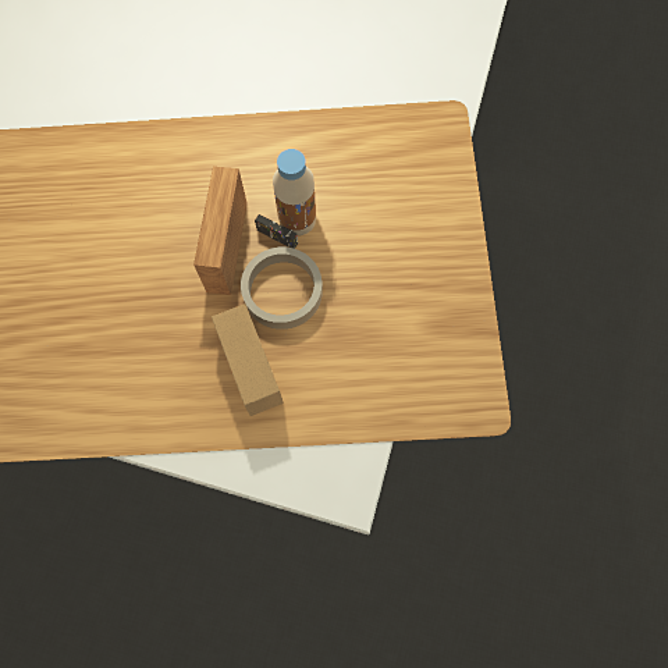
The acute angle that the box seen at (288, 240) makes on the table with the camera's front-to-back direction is 60 degrees.
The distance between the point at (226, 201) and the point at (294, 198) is 8 cm.
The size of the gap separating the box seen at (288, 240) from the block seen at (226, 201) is 2 cm.
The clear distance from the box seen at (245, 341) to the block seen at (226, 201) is 4 cm.
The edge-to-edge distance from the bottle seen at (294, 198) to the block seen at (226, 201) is 4 cm.
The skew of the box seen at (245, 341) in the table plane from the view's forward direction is 22 degrees.
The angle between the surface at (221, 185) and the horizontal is 0 degrees.
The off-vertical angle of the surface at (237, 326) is 90 degrees.
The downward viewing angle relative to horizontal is 72 degrees.
